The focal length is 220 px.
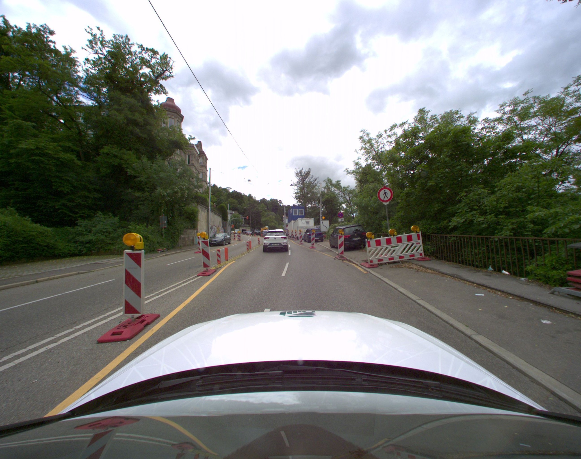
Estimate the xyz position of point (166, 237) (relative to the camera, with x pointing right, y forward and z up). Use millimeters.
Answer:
(-11522, 19585, -834)

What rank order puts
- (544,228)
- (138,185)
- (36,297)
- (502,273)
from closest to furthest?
(544,228)
(502,273)
(36,297)
(138,185)

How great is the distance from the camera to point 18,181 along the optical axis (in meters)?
18.6

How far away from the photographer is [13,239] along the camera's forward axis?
12.1 m

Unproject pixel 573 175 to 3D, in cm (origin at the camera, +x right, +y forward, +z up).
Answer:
(532, 415, 100)

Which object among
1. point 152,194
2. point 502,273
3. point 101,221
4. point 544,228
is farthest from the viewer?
point 152,194

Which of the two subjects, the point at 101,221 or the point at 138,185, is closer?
the point at 101,221

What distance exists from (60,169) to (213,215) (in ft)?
56.1

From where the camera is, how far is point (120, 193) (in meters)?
22.2

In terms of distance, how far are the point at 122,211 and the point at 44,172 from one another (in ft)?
20.4

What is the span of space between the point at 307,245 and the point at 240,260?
1005 centimetres

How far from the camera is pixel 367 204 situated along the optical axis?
1518 centimetres

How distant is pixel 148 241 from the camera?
16.5m

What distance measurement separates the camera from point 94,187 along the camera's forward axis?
1818 centimetres

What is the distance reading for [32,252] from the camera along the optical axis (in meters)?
13.1

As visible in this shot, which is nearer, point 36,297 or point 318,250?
point 36,297

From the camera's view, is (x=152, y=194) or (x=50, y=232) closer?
(x=50, y=232)

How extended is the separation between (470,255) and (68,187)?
81.5 ft

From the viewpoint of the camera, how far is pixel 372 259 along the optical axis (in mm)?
8505

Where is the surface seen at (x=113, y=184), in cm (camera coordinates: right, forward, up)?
(-1793, 2148, 429)

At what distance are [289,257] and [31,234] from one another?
50.2ft

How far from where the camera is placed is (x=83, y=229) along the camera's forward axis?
15939mm

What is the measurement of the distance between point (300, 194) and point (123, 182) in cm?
2831
